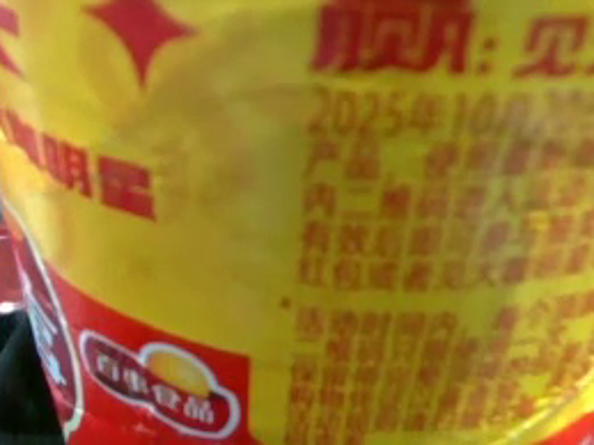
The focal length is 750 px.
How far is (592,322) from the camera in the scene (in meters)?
0.05

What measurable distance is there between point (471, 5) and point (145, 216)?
2.3 cm

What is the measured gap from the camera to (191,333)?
5.3 centimetres

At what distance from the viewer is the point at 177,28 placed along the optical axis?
0.133 feet

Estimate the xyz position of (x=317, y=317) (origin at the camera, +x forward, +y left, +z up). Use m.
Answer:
(0.051, -0.001, -0.006)

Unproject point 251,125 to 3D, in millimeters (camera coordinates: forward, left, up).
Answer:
(43, 3, 6)

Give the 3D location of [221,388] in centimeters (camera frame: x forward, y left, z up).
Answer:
(5.6, 0.6, -1.3)

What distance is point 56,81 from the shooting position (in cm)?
4.5

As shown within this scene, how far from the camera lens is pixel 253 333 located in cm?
5.2

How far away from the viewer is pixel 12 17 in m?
0.04

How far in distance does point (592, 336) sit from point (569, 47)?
2.3 cm

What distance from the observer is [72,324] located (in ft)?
0.19

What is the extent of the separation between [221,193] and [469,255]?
16 millimetres

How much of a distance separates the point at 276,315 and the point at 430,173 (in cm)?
1.5

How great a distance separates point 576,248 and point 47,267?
3.7 centimetres

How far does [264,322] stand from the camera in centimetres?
5.2

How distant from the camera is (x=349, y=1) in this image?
0.04 m
